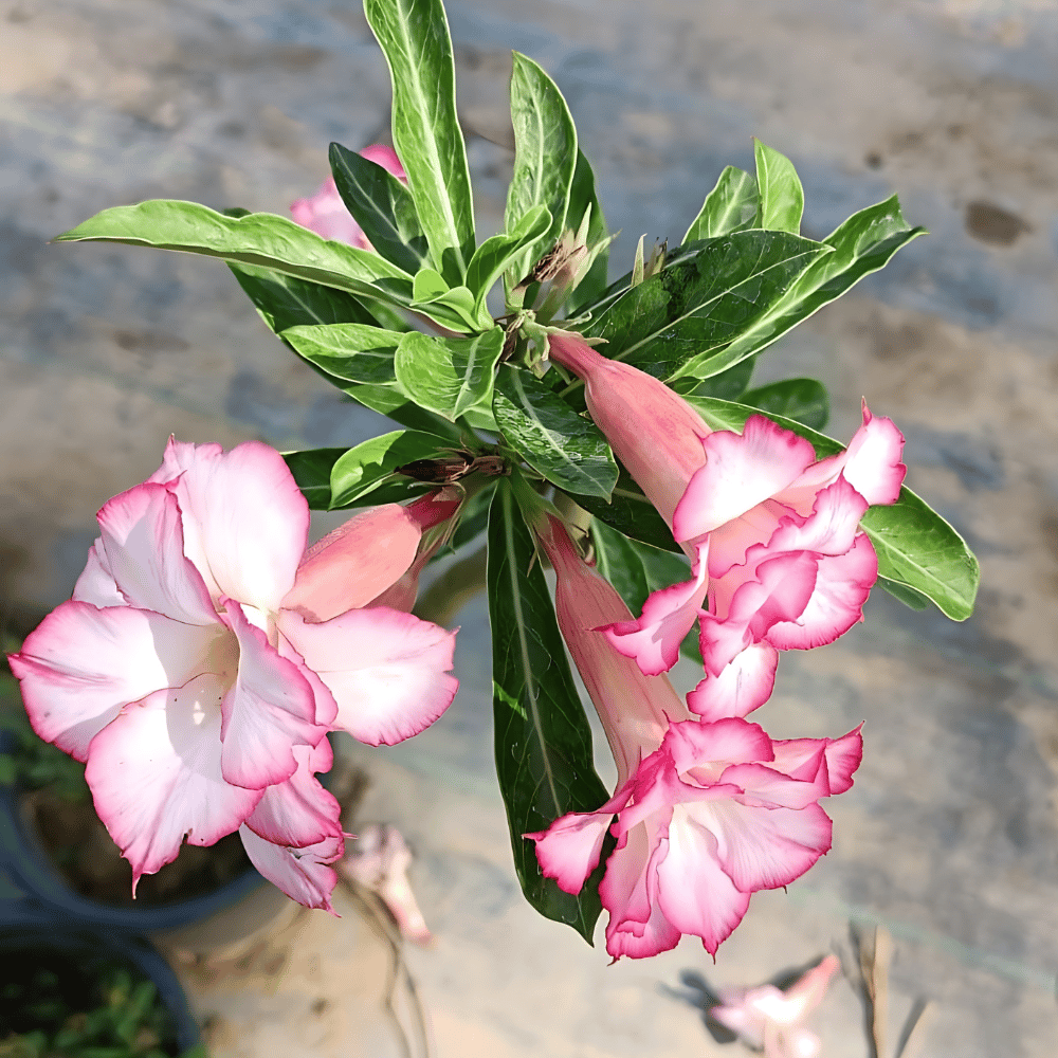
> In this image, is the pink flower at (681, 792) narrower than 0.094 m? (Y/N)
Y
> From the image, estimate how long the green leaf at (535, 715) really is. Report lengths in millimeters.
87 mm
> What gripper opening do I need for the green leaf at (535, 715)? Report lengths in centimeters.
1.7 cm
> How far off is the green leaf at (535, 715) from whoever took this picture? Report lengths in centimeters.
26.9 cm
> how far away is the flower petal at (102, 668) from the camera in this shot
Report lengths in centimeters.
19.4 cm
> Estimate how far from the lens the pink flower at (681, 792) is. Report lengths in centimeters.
19.5 cm
